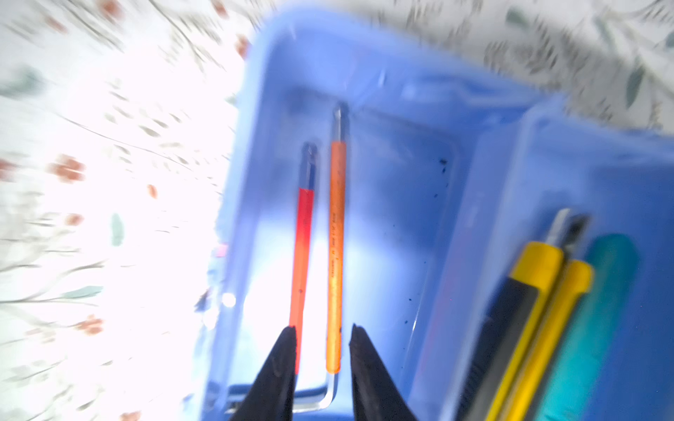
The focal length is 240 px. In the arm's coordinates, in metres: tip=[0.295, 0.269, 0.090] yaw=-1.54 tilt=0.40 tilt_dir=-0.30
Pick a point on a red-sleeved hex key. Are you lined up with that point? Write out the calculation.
Red-sleeved hex key: at (302, 254)
Going straight down, the gripper lands at: (308, 270)
Error right in the image ≈ -0.004 m
Error up in the image ≈ 0.011 m
Image right, in the arm's axes = (cos(yaw), sin(yaw)) = (cos(-1.54), sin(-1.54)) = (0.031, -1.000)
Image up, in the arm's axes = (-sin(yaw), cos(yaw)) = (1.000, 0.031)
Move = error right · image right + error up · image up = -0.004 · (0.031, -1.000) + 0.011 · (1.000, 0.031) = (0.011, 0.004) m
New position = tip + move = (0.295, 0.269) + (0.011, 0.004) = (0.306, 0.273) m
Distance to move = √(0.011² + 0.004²) = 0.012 m
Lined up (within 0.02 m)? 0.012 < 0.02, so yes
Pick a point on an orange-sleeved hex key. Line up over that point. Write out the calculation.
Orange-sleeved hex key: at (335, 254)
Going straight down, the gripper lands at: (308, 270)
Error right in the image ≈ 0.019 m
Error up in the image ≈ 0.010 m
Image right, in the arm's axes = (cos(yaw), sin(yaw)) = (cos(-1.54), sin(-1.54)) = (0.031, -1.000)
Image up, in the arm's axes = (-sin(yaw), cos(yaw)) = (1.000, 0.031)
Move = error right · image right + error up · image up = 0.019 · (0.031, -1.000) + 0.010 · (1.000, 0.031) = (0.011, -0.019) m
New position = tip + move = (0.295, 0.269) + (0.011, -0.019) = (0.306, 0.250) m
Distance to move = √(0.011² + (-0.019)²) = 0.022 m
Lined up already (within 0.02 m)? 0.022 ≥ 0.02, so no
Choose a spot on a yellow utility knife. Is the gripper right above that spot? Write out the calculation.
Yellow utility knife: at (536, 269)
Going straight down, the gripper lands at: (308, 270)
Error right in the image ≈ 0.094 m
Error up in the image ≈ 0.023 m
Image right, in the arm's axes = (cos(yaw), sin(yaw)) = (cos(-1.54), sin(-1.54)) = (0.031, -1.000)
Image up, in the arm's axes = (-sin(yaw), cos(yaw)) = (1.000, 0.031)
Move = error right · image right + error up · image up = 0.094 · (0.031, -1.000) + 0.023 · (1.000, 0.031) = (0.026, -0.093) m
New position = tip + move = (0.295, 0.269) + (0.026, -0.093) = (0.321, 0.176) m
Distance to move = √(0.026² + (-0.093)²) = 0.097 m
Lined up (within 0.02 m)? 0.097 ≥ 0.02, so no
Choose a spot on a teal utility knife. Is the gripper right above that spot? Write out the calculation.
Teal utility knife: at (590, 309)
Going straight down, the gripper lands at: (308, 270)
Error right in the image ≈ 0.121 m
Error up in the image ≈ 0.005 m (as if seen from straight overhead; perspective puts the point's pixel below the landing spot)
Image right, in the arm's axes = (cos(yaw), sin(yaw)) = (cos(-1.54), sin(-1.54)) = (0.031, -1.000)
Image up, in the arm's axes = (-sin(yaw), cos(yaw)) = (1.000, 0.031)
Move = error right · image right + error up · image up = 0.121 · (0.031, -1.000) + 0.005 · (1.000, 0.031) = (0.009, -0.121) m
New position = tip + move = (0.295, 0.269) + (0.009, -0.121) = (0.304, 0.148) m
Distance to move = √(0.009² + (-0.121)²) = 0.121 m
Lined up (within 0.02 m)? 0.121 ≥ 0.02, so no
